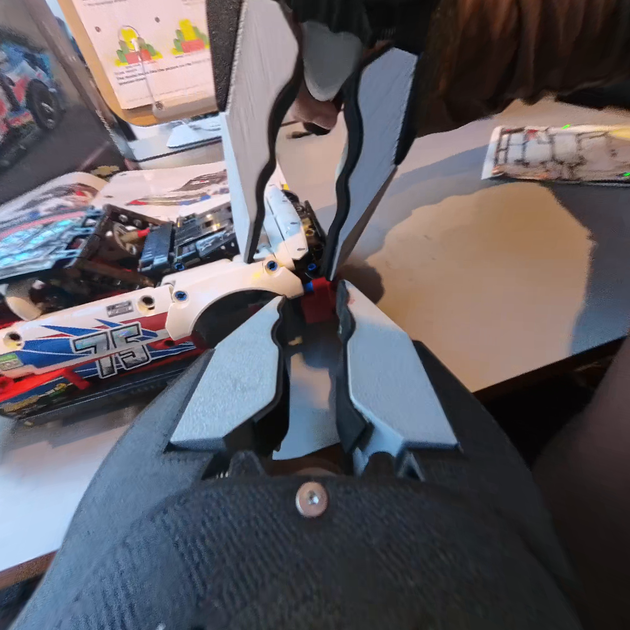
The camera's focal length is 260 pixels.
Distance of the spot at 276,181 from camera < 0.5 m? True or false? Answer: true
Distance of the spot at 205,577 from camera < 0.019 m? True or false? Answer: false
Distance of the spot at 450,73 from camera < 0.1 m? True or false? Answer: false
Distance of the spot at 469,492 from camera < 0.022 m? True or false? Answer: false
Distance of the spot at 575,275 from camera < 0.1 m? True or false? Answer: false
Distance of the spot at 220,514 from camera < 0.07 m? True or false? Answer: true
